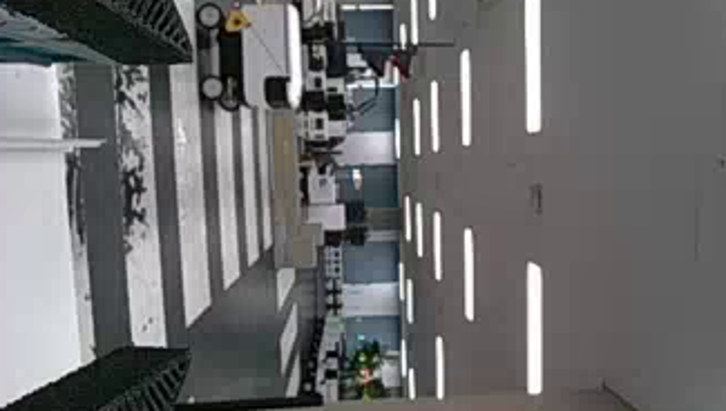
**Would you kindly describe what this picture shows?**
It is a sideways view of a large indoor room with a white-striped grey floor, a white wheeled machine, cluttered furniture in the background, long ceiling lights and two black gripper fingers at the edge.

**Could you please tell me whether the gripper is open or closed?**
The gripper is open, with its two black ribbed fingers far apart.

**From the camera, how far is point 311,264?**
22.6 feet.

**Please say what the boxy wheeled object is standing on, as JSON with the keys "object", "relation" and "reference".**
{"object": "boxy white wheeled machine", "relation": "on", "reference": "grey floor with white stripes"}

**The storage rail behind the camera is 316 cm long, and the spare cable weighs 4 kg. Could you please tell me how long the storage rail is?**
316 cm

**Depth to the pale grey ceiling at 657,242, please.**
8.2 feet.

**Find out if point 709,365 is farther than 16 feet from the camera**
Nope.

